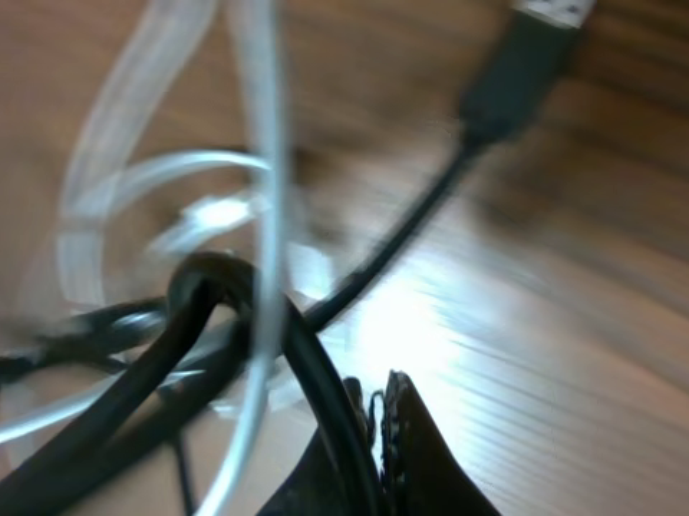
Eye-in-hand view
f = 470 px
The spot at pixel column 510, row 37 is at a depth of 106 mm.
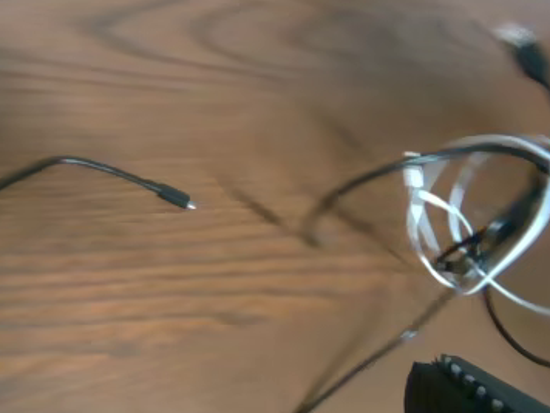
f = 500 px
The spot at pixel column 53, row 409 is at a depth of 275 mm.
